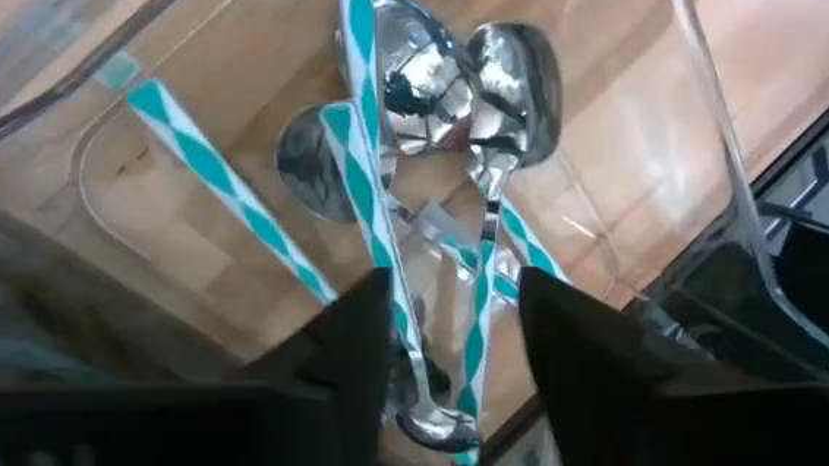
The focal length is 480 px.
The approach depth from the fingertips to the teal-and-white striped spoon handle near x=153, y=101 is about 2 inches.
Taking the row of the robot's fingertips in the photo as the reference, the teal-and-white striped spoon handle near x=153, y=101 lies above it.
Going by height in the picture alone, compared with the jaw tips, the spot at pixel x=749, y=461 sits lower.
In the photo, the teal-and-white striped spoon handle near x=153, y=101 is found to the left of the gripper.
